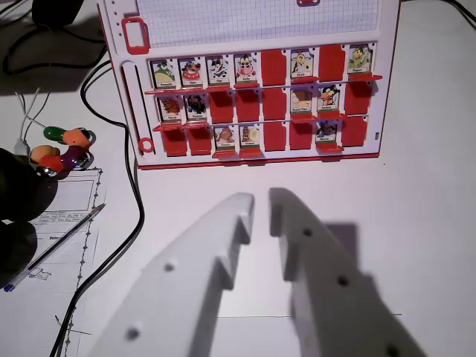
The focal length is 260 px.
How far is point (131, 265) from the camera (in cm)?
29.8
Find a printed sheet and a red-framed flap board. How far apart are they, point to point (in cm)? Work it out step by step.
Printed sheet: at (71, 223), depth ≈ 32.3 cm
Red-framed flap board: at (384, 89), depth ≈ 29.0 cm
Gap in the image plane ≈ 40.4 cm
Depth gap = 32.3 - 29.0 = 3.3 cm
Total distance = sqrt(gap in the image plane^2 + depth gap^2) = sqrt(40.4^2 + 3.3^2) = 40.5 cm
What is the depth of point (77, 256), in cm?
30.7
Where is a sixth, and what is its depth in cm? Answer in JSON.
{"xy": [301, 100], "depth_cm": 29.9}
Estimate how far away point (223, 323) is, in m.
0.270
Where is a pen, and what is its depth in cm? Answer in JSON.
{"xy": [56, 245], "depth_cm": 31.3}
